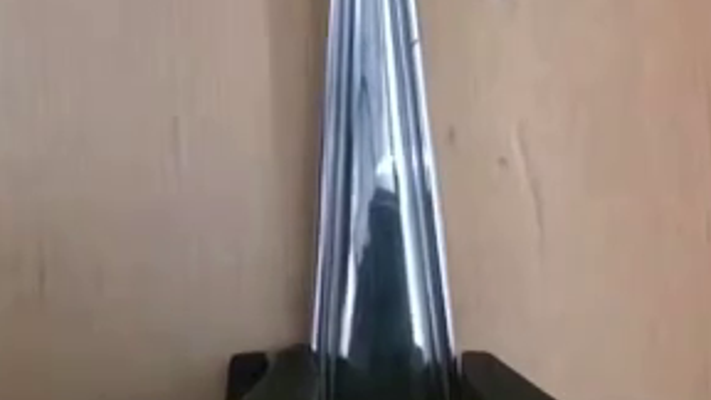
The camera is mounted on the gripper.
Q: Distance of pixel x=290, y=366 from the lens? Roughly is fine.
A: 4 inches or so.
Q: Distance of pixel x=77, y=80 from the lens? Roughly is fine.
A: 4 inches or so.
Q: Distance of pixel x=606, y=322 from the lens? Roughly is fine.
A: 4 inches or so.
